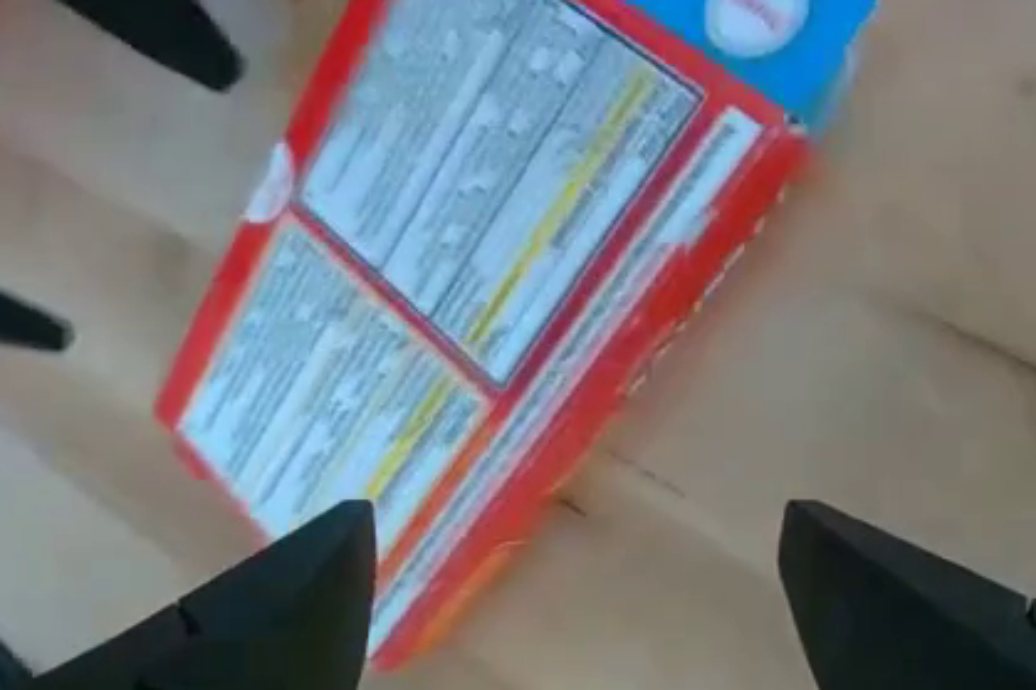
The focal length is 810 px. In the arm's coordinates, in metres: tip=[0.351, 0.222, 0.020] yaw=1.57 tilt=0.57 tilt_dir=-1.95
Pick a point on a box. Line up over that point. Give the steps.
Box: pixel (535, 161)
Where the gripper would land: (681, 499)
Offset right in the picture ~ -0.018 m
Offset up in the picture ~ 0.054 m
Picture right, in the arm's axes = (cos(yaw), sin(yaw)) = (cos(1.57), sin(1.57)) = (0.001, 1.000)
Picture up, in the arm's axes = (-sin(yaw), cos(yaw)) = (-1.000, 0.001)
Move = offset right * picture right + offset up * picture up = -0.018 * (0.001, 1.000) + 0.054 * (-1.000, 0.001) = (-0.054, -0.018) m
Target = tip + move = (0.351, 0.222) + (-0.054, -0.018) = (0.297, 0.204) m
Distance to move = sqrt((-0.054)**2 + (-0.018)**2) = 0.057 m
Lined up before moving (within 0.02 m)? 0.057 >= 0.02, so no
